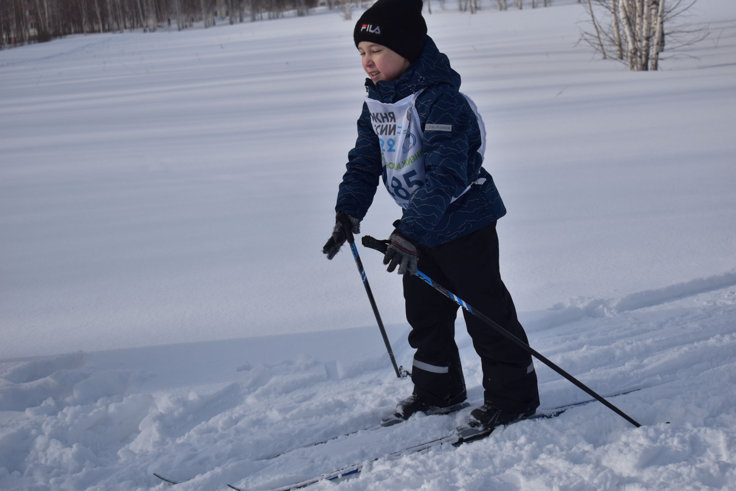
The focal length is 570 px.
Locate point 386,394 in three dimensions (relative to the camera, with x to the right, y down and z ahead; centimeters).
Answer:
(7, 57, 222)

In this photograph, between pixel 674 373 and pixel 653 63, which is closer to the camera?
pixel 674 373

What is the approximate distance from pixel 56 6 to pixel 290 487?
3999 centimetres

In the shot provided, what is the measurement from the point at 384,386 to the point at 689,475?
1.07m

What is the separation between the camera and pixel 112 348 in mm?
2562

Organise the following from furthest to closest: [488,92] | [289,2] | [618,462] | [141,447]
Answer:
[289,2], [488,92], [141,447], [618,462]

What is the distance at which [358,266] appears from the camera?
2.10 m

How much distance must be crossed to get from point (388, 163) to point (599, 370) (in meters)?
1.19

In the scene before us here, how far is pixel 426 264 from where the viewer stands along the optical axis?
1979 millimetres

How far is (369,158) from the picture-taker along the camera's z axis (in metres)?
2.00

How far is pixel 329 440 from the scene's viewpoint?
6.47 ft

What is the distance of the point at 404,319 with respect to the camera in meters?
2.73

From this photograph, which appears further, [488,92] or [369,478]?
[488,92]

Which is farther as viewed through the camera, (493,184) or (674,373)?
(674,373)

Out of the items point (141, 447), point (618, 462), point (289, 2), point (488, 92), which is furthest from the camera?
point (289, 2)

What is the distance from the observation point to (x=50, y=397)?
85.2 inches

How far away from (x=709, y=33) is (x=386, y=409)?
14.3m

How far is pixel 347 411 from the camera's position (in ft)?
7.00

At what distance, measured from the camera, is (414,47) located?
67.2 inches

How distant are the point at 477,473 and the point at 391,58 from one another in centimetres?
125

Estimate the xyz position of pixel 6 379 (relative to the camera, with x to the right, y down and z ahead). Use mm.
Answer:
(-1443, 536, 2291)

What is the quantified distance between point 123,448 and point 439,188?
4.54ft

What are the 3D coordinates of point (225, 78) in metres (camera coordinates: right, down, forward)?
(-2.94, -3.44, 11.84)
